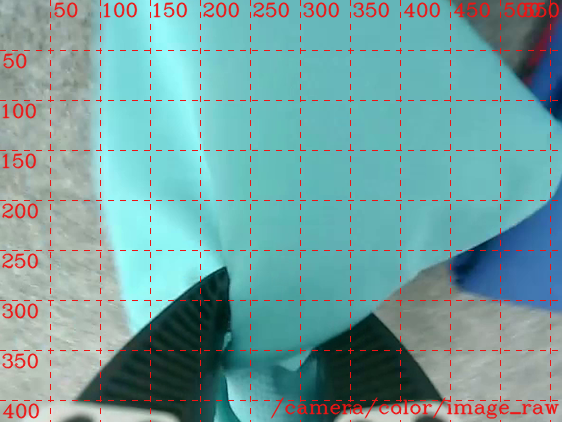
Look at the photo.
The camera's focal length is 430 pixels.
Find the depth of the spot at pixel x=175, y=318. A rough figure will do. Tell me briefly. Roughly 104 millimetres from the viewpoint.
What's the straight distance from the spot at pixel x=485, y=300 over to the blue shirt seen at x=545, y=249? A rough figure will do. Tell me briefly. About 61 millimetres apart.
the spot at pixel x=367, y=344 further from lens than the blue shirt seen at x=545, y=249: No
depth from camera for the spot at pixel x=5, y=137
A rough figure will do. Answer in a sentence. I'd estimate 180 millimetres.
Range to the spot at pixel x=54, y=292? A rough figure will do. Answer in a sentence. It's 221 millimetres away.
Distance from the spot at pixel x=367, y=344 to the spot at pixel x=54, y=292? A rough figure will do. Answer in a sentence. I'd say 183 millimetres.
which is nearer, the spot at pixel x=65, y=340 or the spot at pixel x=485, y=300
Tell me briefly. Going with the spot at pixel x=485, y=300.
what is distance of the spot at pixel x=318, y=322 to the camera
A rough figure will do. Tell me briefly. About 112 millimetres.
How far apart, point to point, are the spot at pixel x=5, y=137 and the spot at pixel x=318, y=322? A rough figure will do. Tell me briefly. 152 millimetres
